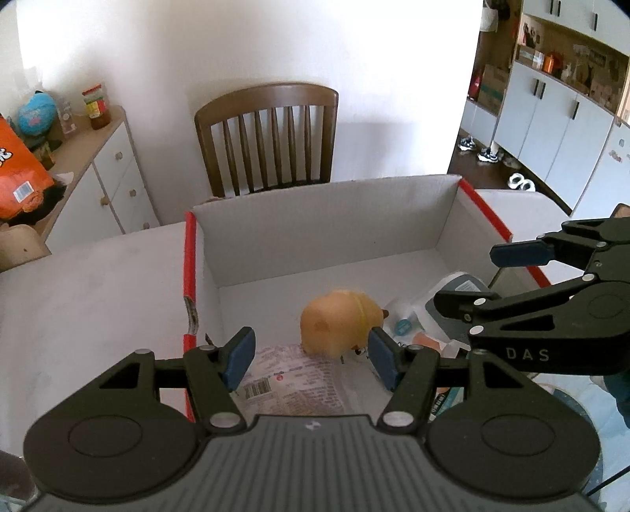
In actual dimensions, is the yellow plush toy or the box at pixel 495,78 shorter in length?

yellow plush toy

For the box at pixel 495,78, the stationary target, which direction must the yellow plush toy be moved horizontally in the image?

right

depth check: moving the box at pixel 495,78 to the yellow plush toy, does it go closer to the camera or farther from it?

closer

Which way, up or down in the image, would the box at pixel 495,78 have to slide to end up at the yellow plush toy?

down

